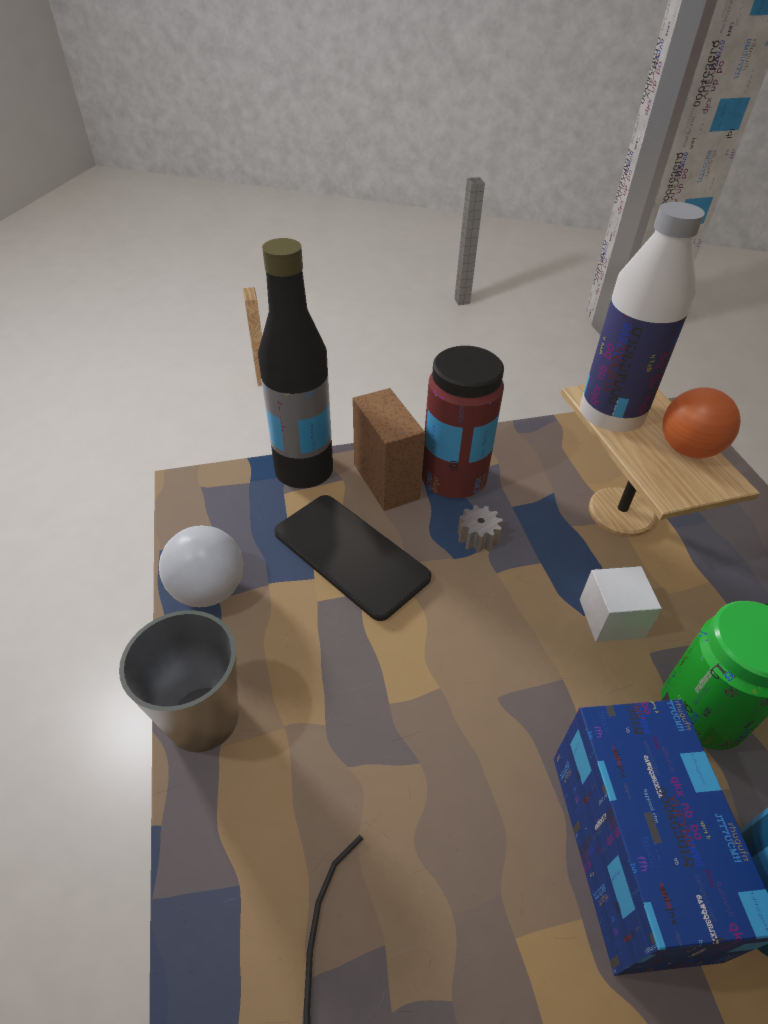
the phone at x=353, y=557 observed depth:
570 mm
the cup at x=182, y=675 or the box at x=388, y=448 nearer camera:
The cup
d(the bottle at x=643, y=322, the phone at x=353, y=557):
300 mm
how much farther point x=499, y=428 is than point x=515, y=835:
289 mm
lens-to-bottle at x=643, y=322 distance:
481 mm
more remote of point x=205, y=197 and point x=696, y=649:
Point x=205, y=197
